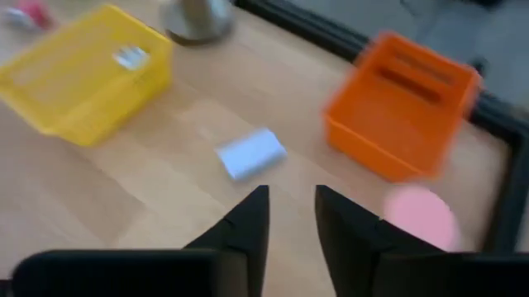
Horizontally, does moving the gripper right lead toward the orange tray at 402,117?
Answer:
yes
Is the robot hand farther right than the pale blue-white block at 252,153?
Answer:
yes
